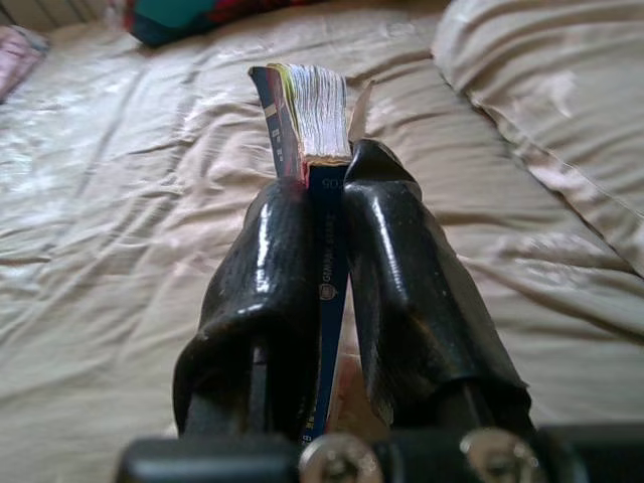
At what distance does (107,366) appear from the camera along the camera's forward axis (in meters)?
0.355

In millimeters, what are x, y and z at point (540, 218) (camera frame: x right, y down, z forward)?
(201, -17, 359)

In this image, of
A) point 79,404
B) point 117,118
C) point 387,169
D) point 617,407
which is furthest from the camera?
point 117,118

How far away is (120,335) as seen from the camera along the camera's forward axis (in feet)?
1.236

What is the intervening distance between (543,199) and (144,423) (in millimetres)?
396

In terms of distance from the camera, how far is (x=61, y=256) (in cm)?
48.5

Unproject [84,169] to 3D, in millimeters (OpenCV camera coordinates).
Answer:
(-369, -108, 634)

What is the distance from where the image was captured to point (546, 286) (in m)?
0.307

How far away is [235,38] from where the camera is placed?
0.897 metres

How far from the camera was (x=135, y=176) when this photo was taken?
23.00 inches

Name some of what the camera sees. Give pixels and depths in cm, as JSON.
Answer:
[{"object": "book", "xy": [308, 132], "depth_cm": 9.5}]

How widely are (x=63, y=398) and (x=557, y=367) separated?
38.6 cm

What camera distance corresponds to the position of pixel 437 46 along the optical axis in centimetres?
60.1

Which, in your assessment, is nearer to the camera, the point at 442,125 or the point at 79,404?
the point at 79,404

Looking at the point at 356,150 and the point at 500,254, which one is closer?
the point at 356,150

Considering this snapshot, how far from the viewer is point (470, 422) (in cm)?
6.5

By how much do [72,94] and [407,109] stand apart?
2.449 ft

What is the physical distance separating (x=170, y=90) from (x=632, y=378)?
2.660 feet
